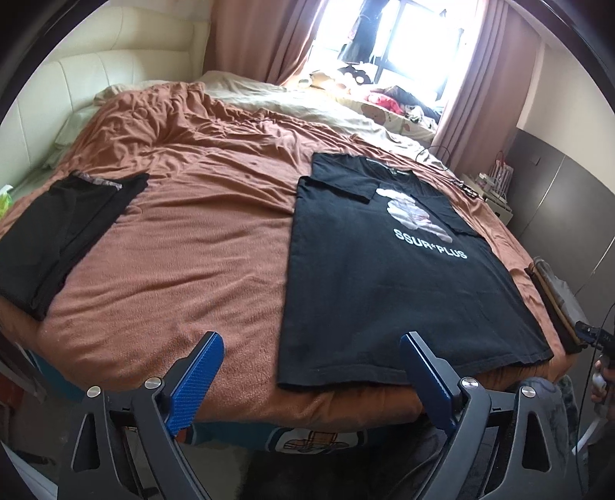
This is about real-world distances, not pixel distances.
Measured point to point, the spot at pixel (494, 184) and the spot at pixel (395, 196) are 144.0 centimeters apart.
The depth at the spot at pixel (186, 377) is 7.3 centimeters.
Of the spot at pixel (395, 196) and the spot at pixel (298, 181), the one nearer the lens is the spot at pixel (298, 181).
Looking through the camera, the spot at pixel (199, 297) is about 23.3 centimeters away.
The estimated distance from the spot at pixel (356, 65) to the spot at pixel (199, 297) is 244.8 centimeters.
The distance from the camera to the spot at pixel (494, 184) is 131.8 centimeters.
